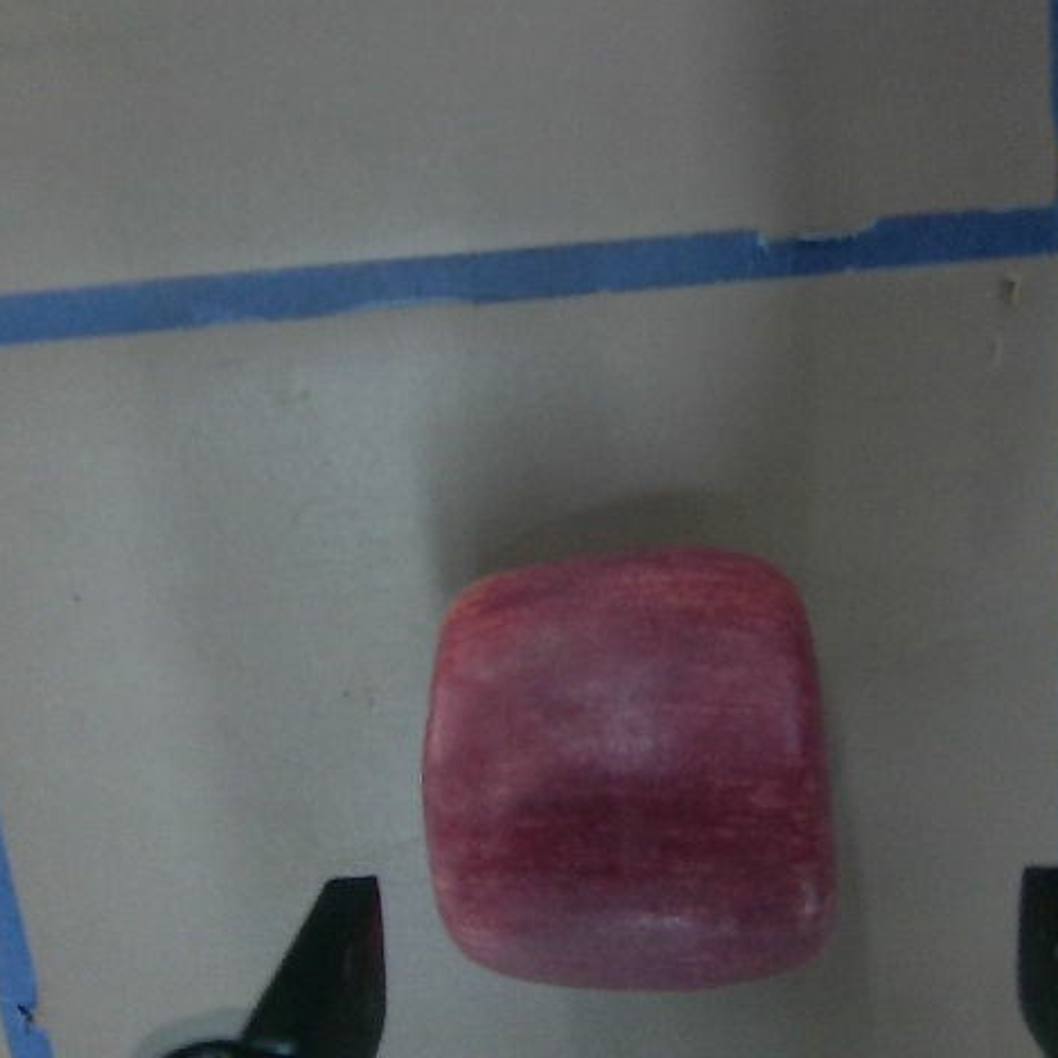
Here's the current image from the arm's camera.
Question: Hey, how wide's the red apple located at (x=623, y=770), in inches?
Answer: Width-wise, the red apple located at (x=623, y=770) comes in at 2.5 in.

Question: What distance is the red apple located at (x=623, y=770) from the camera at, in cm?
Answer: The distance from the camera to the red apple located at (x=623, y=770) is 16.0 cm.

